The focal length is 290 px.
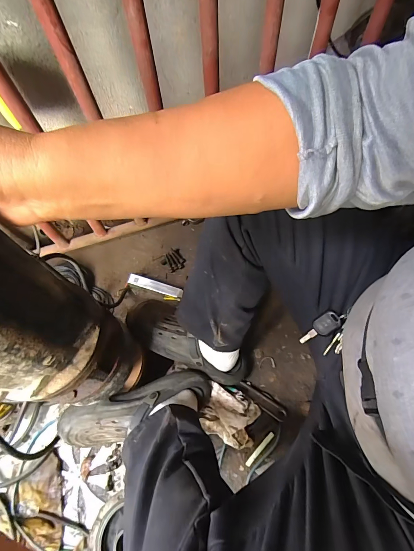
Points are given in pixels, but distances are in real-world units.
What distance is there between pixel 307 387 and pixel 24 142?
0.72m

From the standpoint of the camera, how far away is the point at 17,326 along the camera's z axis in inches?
11.15

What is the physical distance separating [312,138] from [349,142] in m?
0.03

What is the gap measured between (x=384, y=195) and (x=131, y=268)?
2.432 feet

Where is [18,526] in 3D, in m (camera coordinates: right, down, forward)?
(-0.388, 0.518, 0.604)

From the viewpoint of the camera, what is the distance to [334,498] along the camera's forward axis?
0.31m

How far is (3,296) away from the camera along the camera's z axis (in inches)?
10.24

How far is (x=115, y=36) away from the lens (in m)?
0.63

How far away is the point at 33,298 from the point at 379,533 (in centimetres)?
40.9

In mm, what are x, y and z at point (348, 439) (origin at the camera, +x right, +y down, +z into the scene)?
(167, 195, 347)

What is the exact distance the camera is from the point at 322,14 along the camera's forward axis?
530mm

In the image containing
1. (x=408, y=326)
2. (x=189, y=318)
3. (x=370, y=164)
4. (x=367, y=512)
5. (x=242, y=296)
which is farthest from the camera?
(x=189, y=318)

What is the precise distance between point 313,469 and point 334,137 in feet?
1.12

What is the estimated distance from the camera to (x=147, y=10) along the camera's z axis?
2.046 feet

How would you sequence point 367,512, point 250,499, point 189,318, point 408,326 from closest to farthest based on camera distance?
point 408,326 < point 367,512 < point 250,499 < point 189,318

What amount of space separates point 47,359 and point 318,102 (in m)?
0.38

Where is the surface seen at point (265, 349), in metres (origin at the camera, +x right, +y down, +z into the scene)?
(0.149, 0.187, 0.743)

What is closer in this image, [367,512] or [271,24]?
[367,512]

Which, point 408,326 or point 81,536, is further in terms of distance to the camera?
point 81,536

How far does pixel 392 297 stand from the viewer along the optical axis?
278 millimetres

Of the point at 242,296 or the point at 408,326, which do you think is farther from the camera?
the point at 242,296

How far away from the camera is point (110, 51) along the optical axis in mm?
642

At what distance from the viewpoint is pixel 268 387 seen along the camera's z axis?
70.8 centimetres
